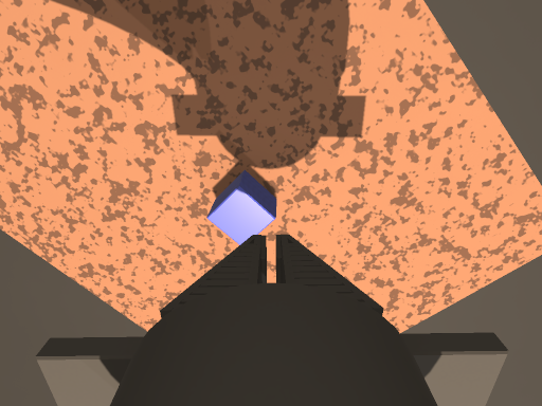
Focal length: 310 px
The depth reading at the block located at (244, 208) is 177 millimeters.
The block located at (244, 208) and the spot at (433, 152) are 118 millimeters apart.
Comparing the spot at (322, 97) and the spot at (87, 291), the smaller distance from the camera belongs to the spot at (322, 97).
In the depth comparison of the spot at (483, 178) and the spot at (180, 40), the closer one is the spot at (180, 40).
